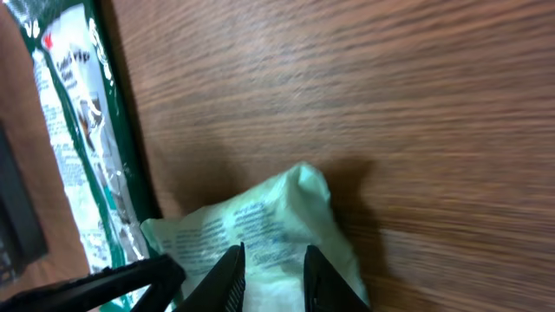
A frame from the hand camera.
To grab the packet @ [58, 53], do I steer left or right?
left
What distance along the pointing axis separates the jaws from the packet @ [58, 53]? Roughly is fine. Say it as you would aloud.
one hundred seventeen millimetres
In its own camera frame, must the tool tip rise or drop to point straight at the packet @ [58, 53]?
up
